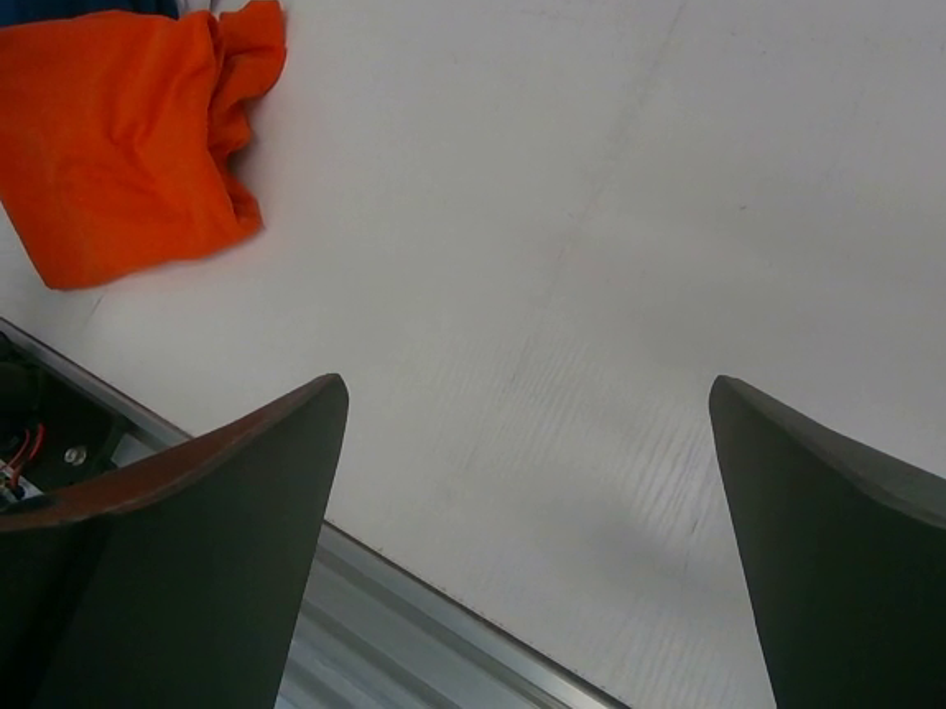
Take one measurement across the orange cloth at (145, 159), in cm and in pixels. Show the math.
Physical span ≈ 17.9 cm
Edges: (134, 13), (153, 266)
Span in the image = √((153 − 134)² + (266 − 13)²) = 254 px
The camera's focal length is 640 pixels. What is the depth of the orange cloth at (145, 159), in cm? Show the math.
Depth = focal length × physical span ÷ span in the image = 640 × 17.9 ÷ 254 = 45.1 cm
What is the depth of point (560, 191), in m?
0.39
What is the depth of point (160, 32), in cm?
44.1
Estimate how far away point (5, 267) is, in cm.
53.5
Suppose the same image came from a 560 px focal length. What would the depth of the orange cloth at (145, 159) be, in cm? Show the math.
Depth = focal length × physical span ÷ span in the image = 560 × 17.9 ÷ 254 = 39.5 cm
